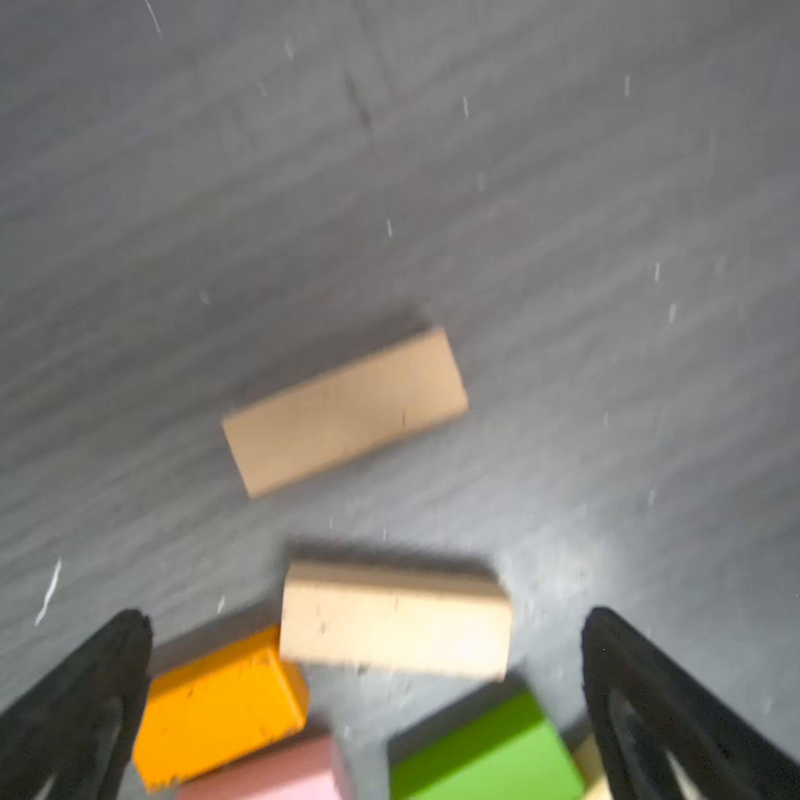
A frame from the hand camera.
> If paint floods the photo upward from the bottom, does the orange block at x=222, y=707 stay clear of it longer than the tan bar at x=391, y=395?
No.
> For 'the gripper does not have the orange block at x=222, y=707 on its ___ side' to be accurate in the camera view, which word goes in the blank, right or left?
Right.
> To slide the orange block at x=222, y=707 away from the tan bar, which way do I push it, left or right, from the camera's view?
Left.
